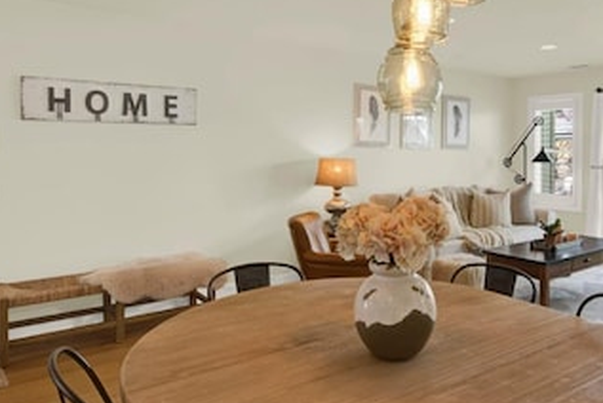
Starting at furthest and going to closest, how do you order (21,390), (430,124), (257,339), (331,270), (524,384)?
(430,124), (331,270), (21,390), (257,339), (524,384)

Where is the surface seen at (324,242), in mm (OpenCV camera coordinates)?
(229, 324, 4356)

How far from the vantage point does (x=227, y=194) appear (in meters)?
4.81

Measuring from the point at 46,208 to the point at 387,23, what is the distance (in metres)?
2.91

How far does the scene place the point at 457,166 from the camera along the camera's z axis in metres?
6.28

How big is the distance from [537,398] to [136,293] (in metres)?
3.27

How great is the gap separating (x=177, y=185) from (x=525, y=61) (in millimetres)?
3975

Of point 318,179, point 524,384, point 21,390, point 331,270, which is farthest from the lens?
point 318,179

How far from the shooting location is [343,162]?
487cm

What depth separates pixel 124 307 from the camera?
410cm

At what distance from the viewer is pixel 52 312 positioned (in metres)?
4.26

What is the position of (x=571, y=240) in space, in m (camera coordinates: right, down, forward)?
(2.58, 0.38, 4.54)

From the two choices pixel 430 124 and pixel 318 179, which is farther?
pixel 430 124

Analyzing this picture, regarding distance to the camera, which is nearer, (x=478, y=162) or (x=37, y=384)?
(x=37, y=384)

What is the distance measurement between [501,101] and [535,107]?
479mm

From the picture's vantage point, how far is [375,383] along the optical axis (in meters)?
1.34

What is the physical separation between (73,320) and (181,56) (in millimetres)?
2211

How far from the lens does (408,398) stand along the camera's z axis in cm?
125

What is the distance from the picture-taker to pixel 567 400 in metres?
1.17

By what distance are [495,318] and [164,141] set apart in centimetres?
341

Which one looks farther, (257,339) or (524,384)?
(257,339)

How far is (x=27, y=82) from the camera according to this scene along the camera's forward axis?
13.2 ft

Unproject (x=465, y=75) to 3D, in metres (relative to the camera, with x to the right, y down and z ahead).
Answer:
(2.13, -1.64, 6.24)
